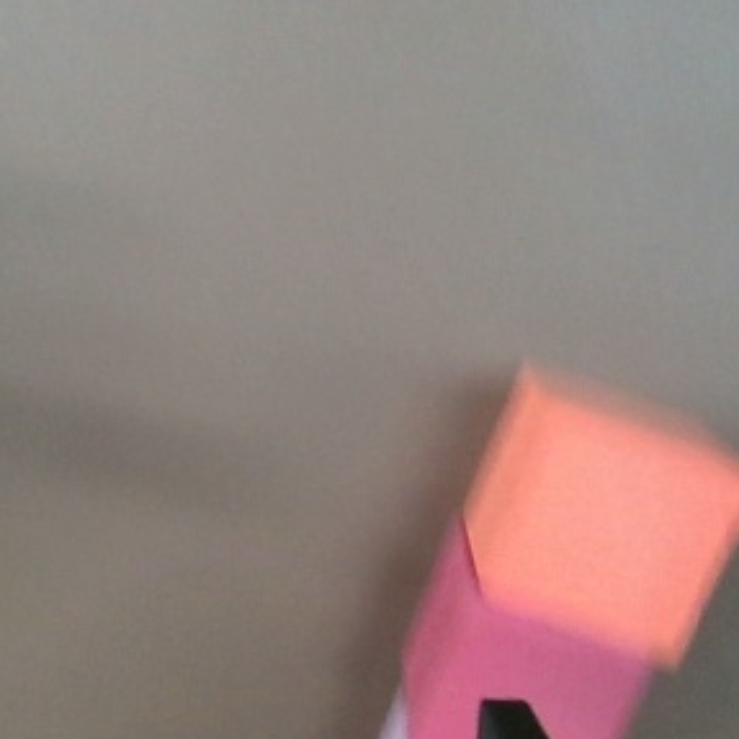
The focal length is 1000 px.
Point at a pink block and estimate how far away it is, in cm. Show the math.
Pixel: (472, 650)
Edges: (416, 625), (629, 724)
Size in pixels = sqrt((629 - 416)**2 + (724 - 625)**2) = 235 px
Real size ~ 7.8 cm
Distance = focal length * real size / size in pixels = 1000 * 7.8 / 235 = 33.2 cm
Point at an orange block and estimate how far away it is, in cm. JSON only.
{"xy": [608, 513], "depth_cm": 29.8}
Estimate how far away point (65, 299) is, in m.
0.363
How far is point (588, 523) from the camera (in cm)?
29.9
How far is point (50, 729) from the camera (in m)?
0.398
